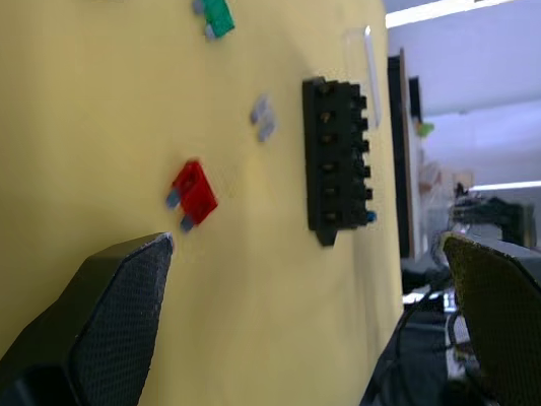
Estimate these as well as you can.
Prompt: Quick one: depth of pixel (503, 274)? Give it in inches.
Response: 3.0

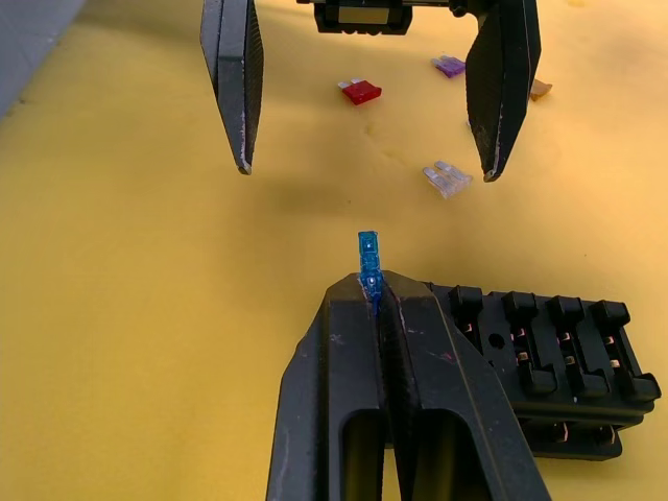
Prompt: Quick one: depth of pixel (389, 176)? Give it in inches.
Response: 7.0

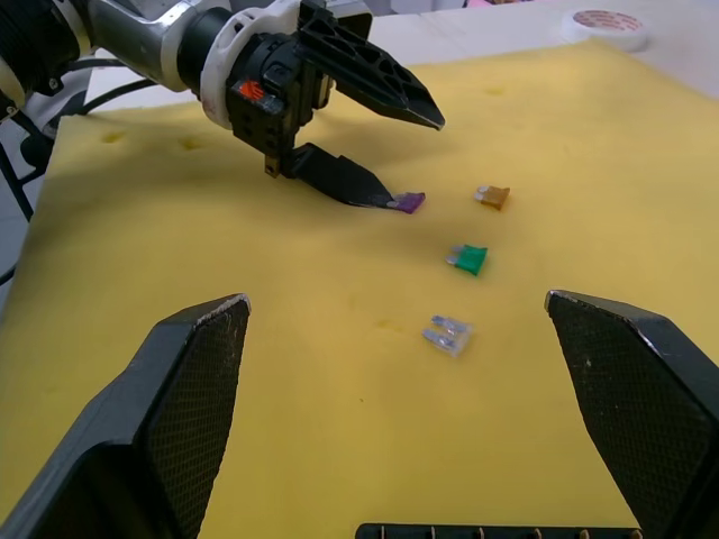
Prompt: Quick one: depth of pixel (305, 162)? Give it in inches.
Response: 10.9

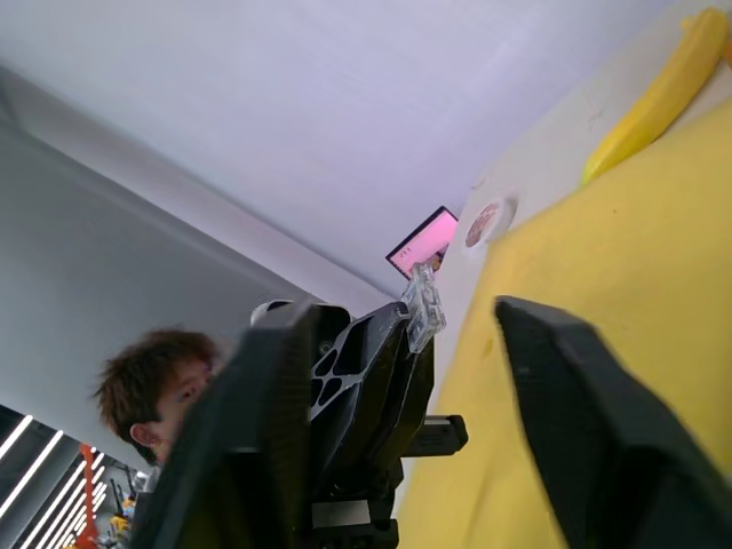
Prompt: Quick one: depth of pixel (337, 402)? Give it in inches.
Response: 4.8

